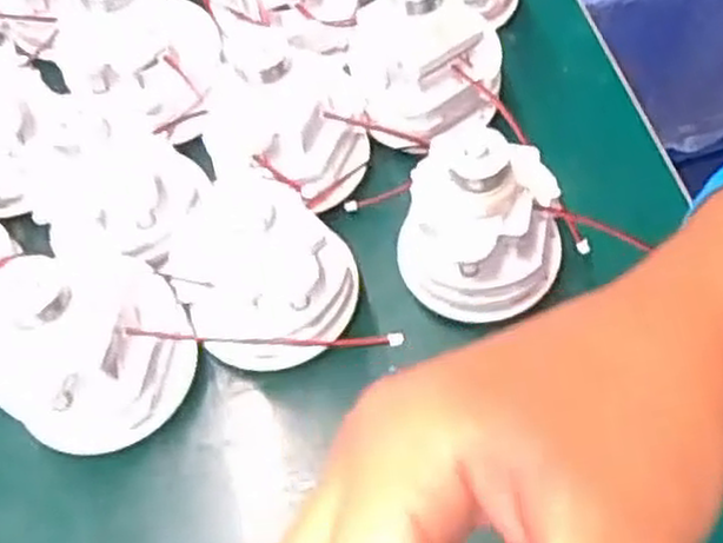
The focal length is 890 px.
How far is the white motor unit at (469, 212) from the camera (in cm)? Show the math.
Opposite edges: (475, 123), (475, 324)
True size ~ 8.2 cm
Size in the image = 324 - 123 = 201 px
Distance from the camera = focal length * true size / size in the image = 890 * 8.2 / 201 = 36.3 cm
